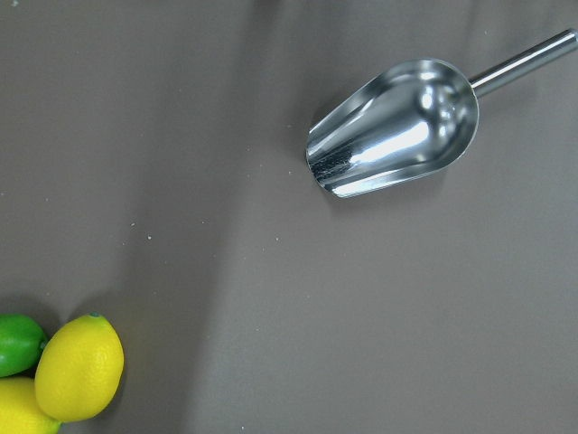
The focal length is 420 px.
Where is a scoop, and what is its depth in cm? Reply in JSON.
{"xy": [397, 127], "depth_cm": 36.7}
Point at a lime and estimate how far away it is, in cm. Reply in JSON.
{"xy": [19, 344], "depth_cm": 34.8}
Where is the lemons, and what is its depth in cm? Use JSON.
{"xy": [79, 366], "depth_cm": 33.3}
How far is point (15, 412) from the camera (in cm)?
33.7
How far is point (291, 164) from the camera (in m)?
0.39
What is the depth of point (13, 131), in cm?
38.2
